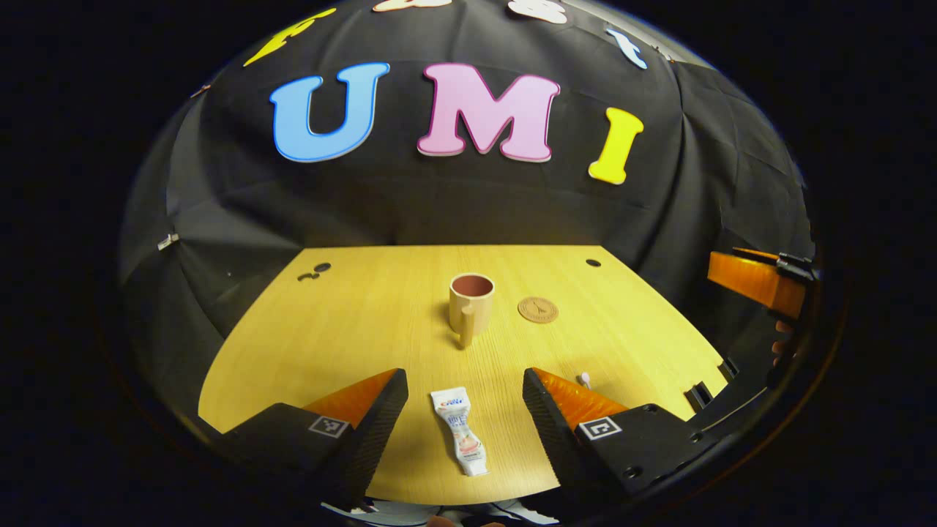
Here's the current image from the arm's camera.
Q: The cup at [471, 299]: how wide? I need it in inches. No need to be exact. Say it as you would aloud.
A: Three inches.
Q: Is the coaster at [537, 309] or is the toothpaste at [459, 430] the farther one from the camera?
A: The coaster.
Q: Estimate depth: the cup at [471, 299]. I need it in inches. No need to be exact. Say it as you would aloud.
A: Fourteen inches.
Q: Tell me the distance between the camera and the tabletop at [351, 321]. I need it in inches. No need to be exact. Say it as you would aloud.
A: Seventeen inches.
